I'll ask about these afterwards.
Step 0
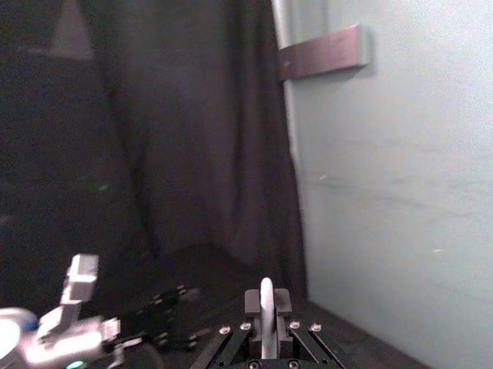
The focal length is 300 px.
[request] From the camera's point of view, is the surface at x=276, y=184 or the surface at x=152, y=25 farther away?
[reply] the surface at x=276, y=184
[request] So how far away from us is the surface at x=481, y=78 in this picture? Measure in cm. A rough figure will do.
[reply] about 56 cm
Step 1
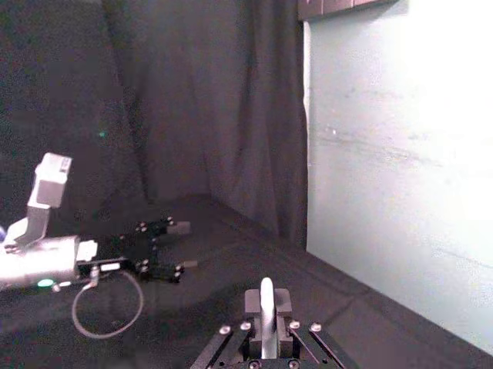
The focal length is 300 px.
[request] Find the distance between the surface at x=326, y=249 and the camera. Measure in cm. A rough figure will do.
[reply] about 97 cm
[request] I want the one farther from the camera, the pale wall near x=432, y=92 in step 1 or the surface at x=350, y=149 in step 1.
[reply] the surface at x=350, y=149 in step 1
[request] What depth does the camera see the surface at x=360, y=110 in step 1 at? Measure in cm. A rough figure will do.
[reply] about 77 cm
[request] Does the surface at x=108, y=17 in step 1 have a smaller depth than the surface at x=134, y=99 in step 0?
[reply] yes
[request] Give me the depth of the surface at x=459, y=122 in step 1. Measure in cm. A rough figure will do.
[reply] about 60 cm
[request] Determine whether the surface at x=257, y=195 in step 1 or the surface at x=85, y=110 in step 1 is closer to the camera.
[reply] the surface at x=85, y=110 in step 1
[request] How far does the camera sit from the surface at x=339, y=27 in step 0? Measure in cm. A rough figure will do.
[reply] about 75 cm
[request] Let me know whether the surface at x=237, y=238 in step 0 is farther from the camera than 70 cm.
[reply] yes
